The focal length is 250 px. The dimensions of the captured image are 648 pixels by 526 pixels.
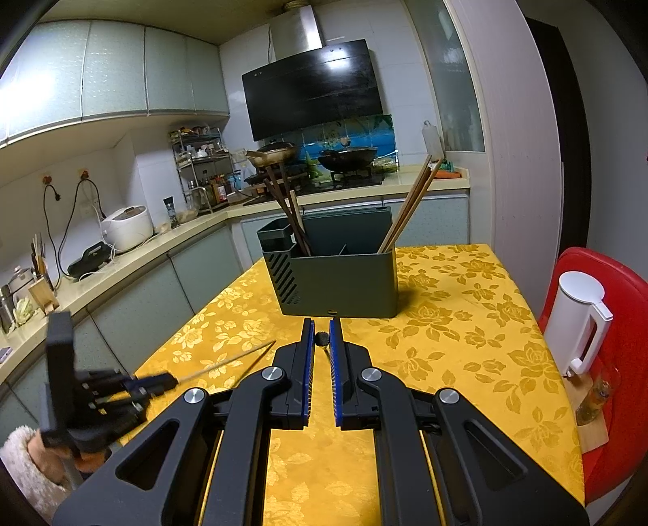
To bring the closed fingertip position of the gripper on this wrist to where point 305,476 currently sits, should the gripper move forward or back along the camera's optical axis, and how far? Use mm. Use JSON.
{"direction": "forward", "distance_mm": 46}

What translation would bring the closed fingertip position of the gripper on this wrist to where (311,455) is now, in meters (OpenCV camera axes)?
(-0.011, 0.155, 0.069)

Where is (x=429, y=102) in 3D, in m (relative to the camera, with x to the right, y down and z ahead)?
(0.659, -1.001, 1.185)

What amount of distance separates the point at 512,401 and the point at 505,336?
0.375 ft

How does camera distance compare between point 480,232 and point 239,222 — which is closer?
point 480,232

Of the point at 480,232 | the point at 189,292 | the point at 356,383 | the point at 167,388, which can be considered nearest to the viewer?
the point at 356,383

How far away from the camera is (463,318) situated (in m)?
0.335

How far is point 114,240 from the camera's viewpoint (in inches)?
35.64

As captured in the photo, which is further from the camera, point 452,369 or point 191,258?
point 191,258

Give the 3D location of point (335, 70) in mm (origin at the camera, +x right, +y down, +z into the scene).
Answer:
(82, -1148, 1135)

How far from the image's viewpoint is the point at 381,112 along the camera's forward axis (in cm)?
120.2

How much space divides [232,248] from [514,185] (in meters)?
1.331

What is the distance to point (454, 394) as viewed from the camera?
0.062 metres

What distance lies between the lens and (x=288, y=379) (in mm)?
76

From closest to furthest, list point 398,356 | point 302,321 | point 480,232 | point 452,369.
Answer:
1. point 452,369
2. point 398,356
3. point 302,321
4. point 480,232

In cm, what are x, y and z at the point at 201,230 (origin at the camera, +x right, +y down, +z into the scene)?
(-56.3, -16.8, 107.2)

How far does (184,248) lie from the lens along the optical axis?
976 mm

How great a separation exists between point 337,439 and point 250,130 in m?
1.850

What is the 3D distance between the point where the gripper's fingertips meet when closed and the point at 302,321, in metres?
0.303

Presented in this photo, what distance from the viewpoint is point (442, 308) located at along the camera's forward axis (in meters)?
0.372

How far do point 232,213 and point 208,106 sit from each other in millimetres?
862

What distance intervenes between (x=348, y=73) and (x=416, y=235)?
1022 millimetres

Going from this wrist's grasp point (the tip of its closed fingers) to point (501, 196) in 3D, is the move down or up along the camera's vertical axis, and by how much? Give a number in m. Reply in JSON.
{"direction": "up", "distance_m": 0.261}

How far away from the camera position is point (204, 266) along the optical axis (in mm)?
1093

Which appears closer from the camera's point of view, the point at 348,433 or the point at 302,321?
the point at 348,433

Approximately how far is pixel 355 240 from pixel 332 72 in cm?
133.4

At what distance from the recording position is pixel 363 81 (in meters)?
1.136
